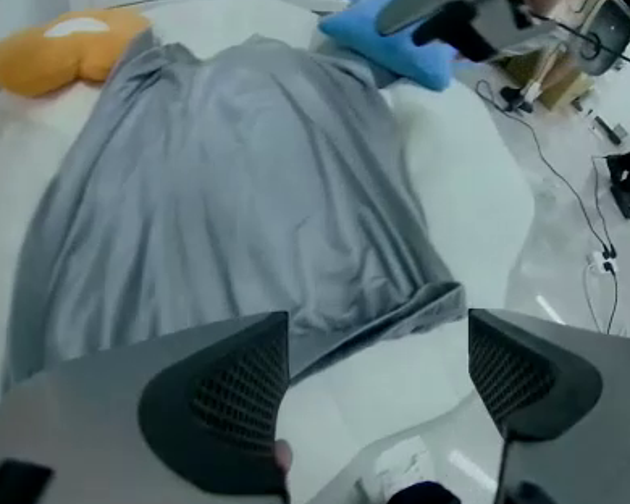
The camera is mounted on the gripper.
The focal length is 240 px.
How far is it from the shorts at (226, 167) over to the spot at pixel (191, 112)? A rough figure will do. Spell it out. Seventy-one millimetres
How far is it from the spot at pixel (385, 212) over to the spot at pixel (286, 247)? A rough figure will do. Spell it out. Ninety-eight millimetres
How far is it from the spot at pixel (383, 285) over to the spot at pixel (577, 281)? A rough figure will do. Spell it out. Eight hundred thirty-nine millimetres
